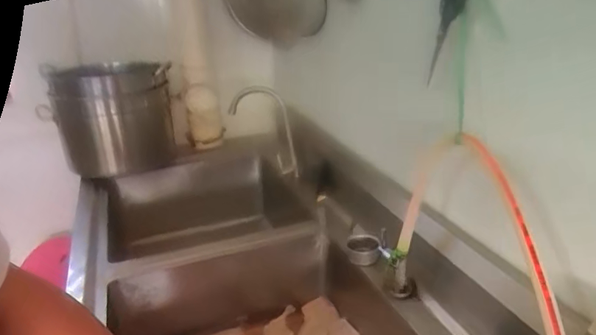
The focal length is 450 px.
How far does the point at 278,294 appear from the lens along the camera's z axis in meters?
1.123

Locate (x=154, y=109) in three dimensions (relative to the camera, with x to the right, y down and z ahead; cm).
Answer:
(-46.7, -18.9, 147.3)

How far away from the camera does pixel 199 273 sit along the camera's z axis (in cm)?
116.7

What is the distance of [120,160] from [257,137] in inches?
18.77

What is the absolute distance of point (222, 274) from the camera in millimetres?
1161

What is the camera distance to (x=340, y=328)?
1043mm

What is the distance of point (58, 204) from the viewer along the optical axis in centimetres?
138.4

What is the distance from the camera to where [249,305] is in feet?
3.729

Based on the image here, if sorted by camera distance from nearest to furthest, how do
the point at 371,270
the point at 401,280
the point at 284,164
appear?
the point at 401,280
the point at 371,270
the point at 284,164

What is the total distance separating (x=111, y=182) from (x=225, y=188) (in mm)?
370

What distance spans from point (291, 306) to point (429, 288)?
0.374 meters

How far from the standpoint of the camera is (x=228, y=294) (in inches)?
45.31

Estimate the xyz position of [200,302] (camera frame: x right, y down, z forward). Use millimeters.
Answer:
(-249, 346, 1151)

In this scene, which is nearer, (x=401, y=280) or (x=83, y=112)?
(x=401, y=280)

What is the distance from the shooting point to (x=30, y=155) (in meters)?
1.403

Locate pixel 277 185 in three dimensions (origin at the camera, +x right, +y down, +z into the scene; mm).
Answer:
(-66, 59, 1445)

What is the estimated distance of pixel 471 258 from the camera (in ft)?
2.526

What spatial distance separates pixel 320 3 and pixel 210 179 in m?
0.698

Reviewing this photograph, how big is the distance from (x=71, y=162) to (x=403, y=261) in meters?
1.075

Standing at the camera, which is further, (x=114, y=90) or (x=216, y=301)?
(x=114, y=90)

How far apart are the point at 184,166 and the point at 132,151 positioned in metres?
0.168

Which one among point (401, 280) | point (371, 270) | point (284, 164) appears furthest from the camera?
point (284, 164)

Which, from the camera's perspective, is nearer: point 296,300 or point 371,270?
point 371,270
